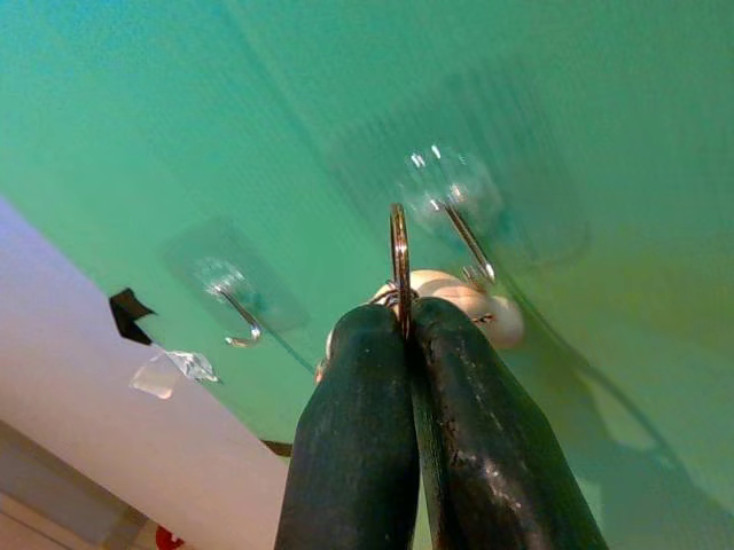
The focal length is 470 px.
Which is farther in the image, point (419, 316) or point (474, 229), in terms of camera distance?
point (474, 229)

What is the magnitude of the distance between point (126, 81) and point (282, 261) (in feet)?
0.226

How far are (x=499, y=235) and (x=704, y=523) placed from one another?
0.467 feet

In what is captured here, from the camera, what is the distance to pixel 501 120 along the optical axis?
0.319 feet

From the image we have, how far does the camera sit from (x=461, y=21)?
87 millimetres

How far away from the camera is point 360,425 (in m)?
0.061

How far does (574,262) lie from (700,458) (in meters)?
0.086

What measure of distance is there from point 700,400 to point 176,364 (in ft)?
0.797

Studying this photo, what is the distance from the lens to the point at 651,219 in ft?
0.326

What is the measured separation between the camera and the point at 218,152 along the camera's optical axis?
134mm

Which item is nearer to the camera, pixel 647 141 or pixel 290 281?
pixel 647 141

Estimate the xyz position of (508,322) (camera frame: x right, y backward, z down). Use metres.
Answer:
(0.041, -0.133, 0.015)

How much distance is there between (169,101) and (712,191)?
132 mm

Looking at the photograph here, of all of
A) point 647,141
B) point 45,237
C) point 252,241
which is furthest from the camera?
point 45,237

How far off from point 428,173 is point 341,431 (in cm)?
7.0

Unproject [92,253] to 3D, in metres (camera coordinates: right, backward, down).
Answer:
(-0.123, -0.206, -0.007)

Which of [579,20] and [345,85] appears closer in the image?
[579,20]

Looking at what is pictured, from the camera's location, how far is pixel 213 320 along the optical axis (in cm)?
20.4

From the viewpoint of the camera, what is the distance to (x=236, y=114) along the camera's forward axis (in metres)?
0.122

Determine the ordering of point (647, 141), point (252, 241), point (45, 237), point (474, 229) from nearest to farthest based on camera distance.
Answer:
point (647, 141)
point (474, 229)
point (252, 241)
point (45, 237)

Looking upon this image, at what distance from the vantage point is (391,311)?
9.5 centimetres

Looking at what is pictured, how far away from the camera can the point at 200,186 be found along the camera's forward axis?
0.482 ft

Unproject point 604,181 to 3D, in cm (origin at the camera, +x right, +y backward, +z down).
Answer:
(5.0, -9.8, -1.9)
